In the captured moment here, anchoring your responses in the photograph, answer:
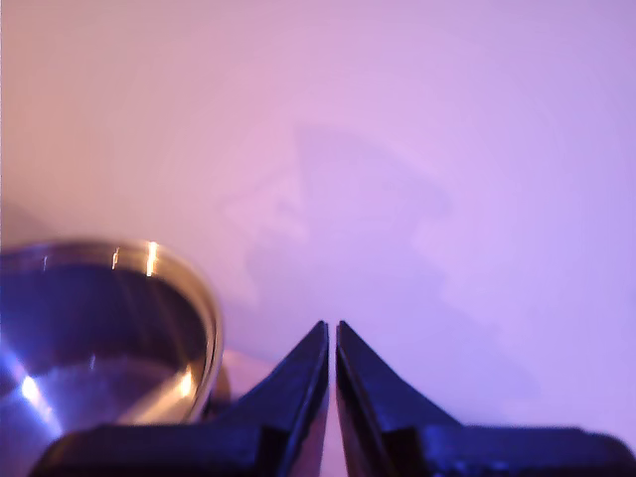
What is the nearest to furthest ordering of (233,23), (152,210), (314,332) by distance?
(314,332) < (233,23) < (152,210)

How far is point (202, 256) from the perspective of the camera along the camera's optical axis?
48.9cm

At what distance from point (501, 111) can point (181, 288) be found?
25.6 centimetres

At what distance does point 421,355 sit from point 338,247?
14.7 centimetres

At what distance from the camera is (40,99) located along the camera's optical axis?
446 mm

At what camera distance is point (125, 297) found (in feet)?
1.130

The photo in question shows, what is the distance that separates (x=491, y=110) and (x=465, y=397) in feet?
1.002

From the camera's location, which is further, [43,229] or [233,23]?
[43,229]

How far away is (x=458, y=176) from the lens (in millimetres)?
359

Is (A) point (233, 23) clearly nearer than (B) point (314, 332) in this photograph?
No

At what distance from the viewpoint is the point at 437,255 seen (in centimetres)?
40.3

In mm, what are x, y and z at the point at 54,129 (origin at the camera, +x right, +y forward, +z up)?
(-273, 461, 110)

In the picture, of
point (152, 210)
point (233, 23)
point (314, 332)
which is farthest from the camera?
point (152, 210)

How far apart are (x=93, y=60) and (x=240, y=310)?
0.283 m

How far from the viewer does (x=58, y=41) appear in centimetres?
40.6

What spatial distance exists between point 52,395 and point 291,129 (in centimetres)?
29.2

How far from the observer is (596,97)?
0.985ft

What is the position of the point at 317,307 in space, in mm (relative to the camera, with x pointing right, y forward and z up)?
(-7, 476, -73)

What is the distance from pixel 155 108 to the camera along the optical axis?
41.2 cm

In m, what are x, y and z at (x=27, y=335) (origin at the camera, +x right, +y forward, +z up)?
(-0.226, 0.346, -0.074)

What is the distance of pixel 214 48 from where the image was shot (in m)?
0.365

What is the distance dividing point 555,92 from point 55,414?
17.42 inches

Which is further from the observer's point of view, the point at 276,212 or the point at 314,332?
the point at 276,212
